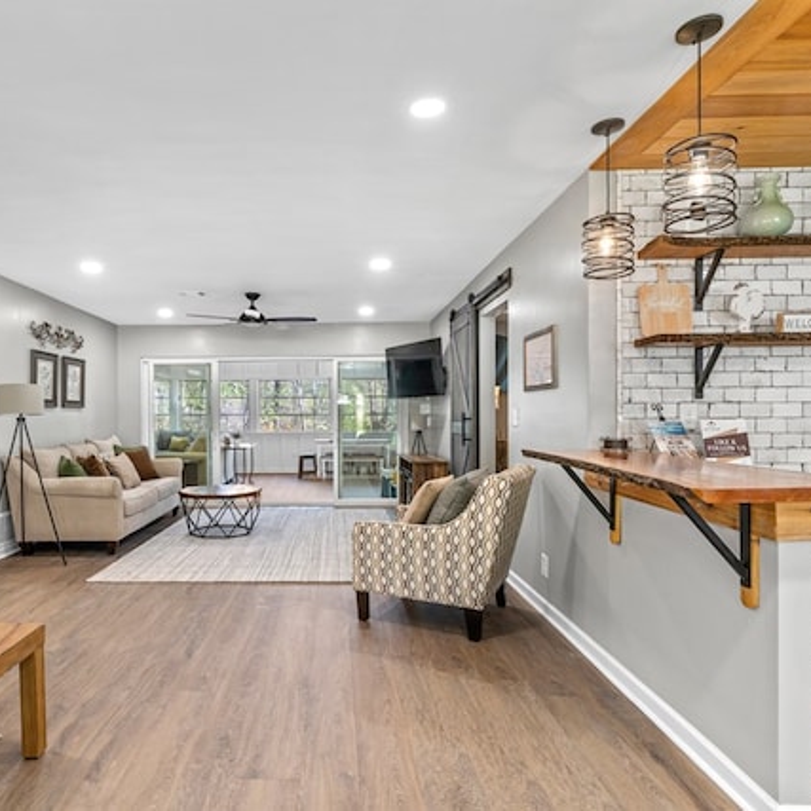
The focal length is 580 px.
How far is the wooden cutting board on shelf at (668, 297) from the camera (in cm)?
267.4
